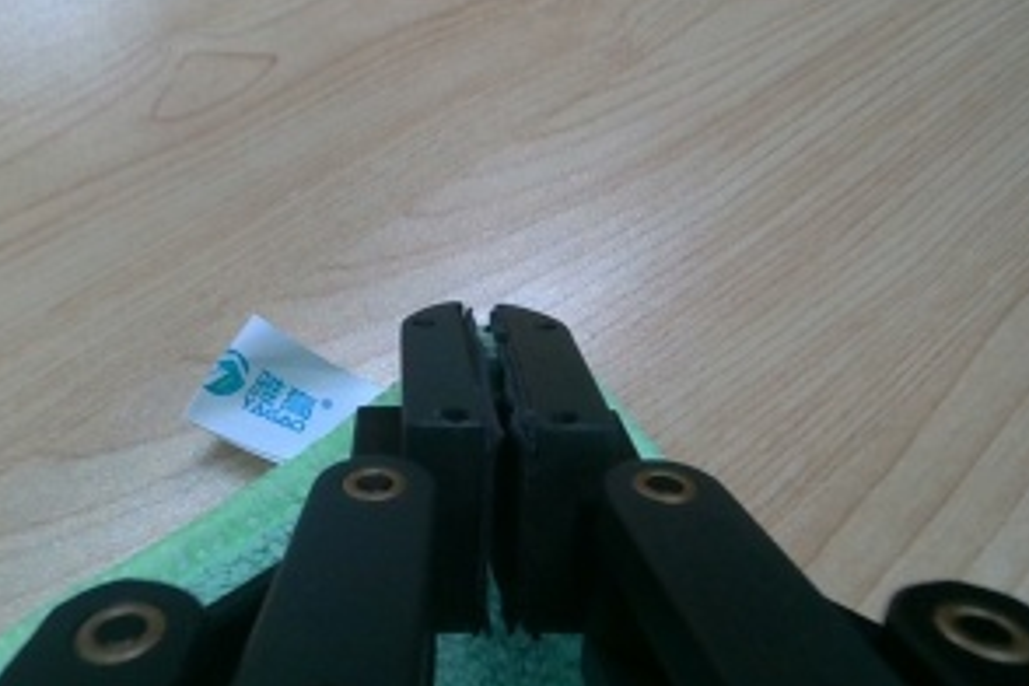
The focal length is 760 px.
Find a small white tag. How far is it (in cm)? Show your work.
Pixel: (274, 397)
Opposite edges: (253, 452), (310, 356)
Apparent span = √((310 - 253)² + (452 - 356)²) = 112 px
Physical span ≈ 1.9 cm
Distance from the camera = focal length × physical span / apparent span = 760 × 1.9 / 112 = 12.9 cm
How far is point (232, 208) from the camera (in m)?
0.154
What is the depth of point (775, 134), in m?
0.179
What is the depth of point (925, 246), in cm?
17.2
